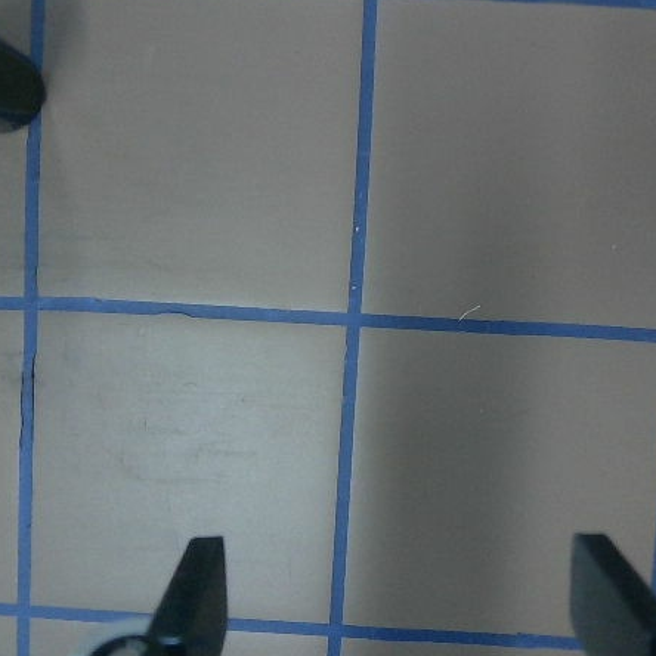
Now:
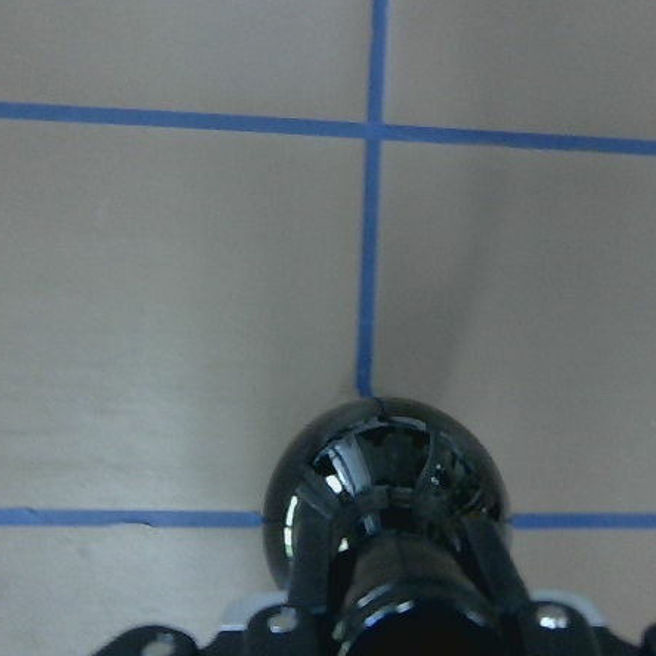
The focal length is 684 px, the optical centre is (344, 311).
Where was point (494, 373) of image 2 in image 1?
[472, 198]
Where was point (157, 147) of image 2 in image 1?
[192, 4]
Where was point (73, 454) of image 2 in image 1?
[128, 256]
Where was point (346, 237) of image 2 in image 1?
[348, 80]
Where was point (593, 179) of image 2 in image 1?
[566, 29]
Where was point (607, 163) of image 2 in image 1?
[580, 14]
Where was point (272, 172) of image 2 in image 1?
[287, 24]
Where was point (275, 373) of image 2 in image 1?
[288, 194]
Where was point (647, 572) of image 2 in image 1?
[601, 373]
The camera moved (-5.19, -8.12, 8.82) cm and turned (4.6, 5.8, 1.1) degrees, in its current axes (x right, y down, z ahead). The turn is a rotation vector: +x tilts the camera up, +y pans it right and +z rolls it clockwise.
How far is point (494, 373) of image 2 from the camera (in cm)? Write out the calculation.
Same point in image 1: (472, 198)
Lens distortion: small
Corrected for the turn = (472, 198) rotated by (-4.6, -5.8, -1.1) degrees = (399, 253)
Parallax in y = 253 − 373 = -120 px
Pixels from centre = 253 − 311 = -58 px
Depth = (focal length × move down − pixels from centre × move ahead) ÷ parallax = (684 × (-8.12) − (-58) × 8.82) ÷ (-120) = (-5554.08 − (-511.56)) ÷ (-120) = -5042.52 ÷ (-120) = 42.0 cm
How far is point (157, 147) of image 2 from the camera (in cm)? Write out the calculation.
Same point in image 1: (192, 4)
Lens distortion: small
Corrected for the turn = (192, 4) rotated by (-4.6, -5.8, -1.1) degrees = (118, 64)
Parallax in y = 64 − 147 = -83 px
Pixels from centre = 64 − 311 = -247 px
Depth = (focal length × move down − pixels from centre × move ahead) ÷ parallax = (684 × (-8.12) − (-247) × 8.82) ÷ (-83) = (-5554.08 − (-2178.54)) ÷ (-83) = -3375.54 ÷ (-83) = 40.7 cm
